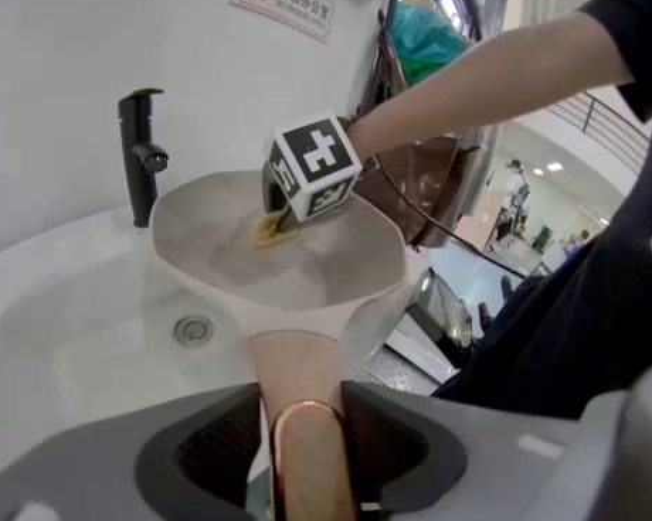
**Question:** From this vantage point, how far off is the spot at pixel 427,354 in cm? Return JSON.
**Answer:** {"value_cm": 91.2}

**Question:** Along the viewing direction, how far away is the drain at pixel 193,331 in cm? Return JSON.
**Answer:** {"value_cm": 28.2}

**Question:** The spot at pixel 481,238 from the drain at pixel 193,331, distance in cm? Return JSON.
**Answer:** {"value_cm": 370.9}

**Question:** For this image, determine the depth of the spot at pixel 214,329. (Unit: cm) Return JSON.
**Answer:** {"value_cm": 30.1}

